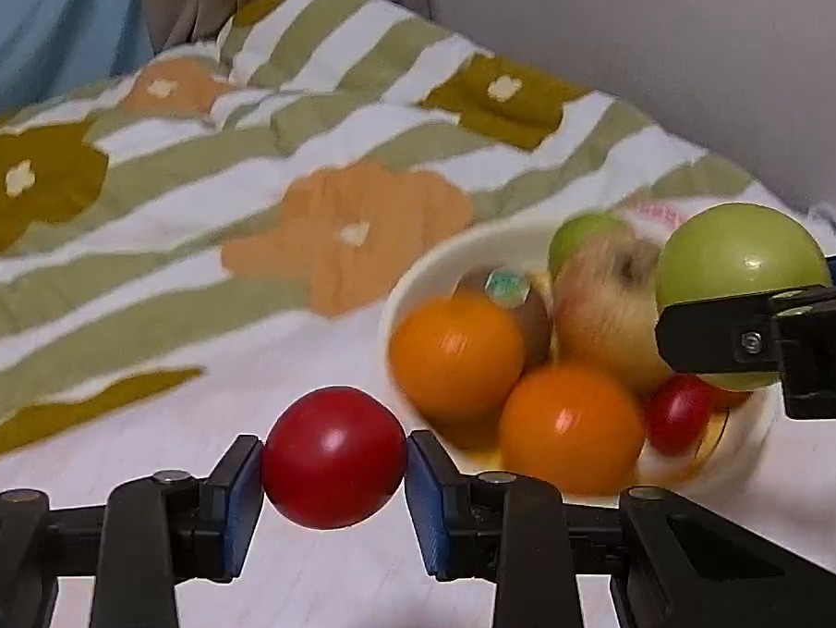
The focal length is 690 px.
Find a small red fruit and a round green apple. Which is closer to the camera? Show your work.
Small red fruit: at (334, 451), depth ≈ 14.0 cm
Round green apple: at (729, 247), depth ≈ 16.5 cm
Compare the depths: 14.0 < 16.5
Answer: small red fruit
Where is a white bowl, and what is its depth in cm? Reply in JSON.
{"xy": [514, 242], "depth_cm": 38.7}
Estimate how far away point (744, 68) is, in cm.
87.6
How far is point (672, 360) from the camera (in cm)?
15.8
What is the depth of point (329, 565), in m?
0.275
